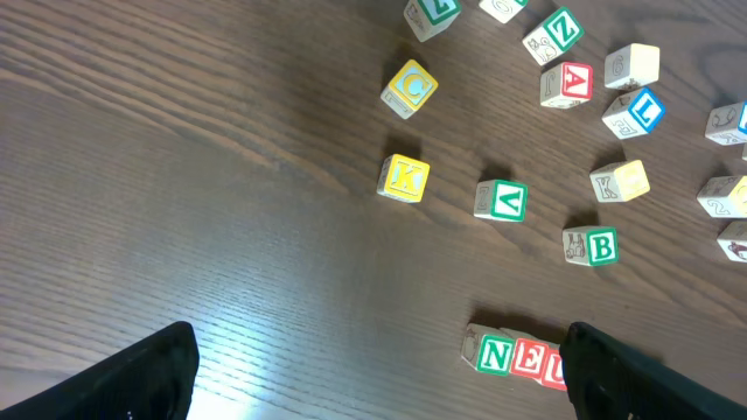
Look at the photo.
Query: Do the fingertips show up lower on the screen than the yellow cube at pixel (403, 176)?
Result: Yes
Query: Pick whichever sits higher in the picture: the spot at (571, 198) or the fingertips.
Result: The spot at (571, 198)
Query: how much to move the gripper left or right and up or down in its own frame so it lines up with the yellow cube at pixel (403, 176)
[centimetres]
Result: Right 2.0 cm, then down 3.2 cm
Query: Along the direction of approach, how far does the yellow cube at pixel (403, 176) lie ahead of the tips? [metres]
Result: About 0.199 m
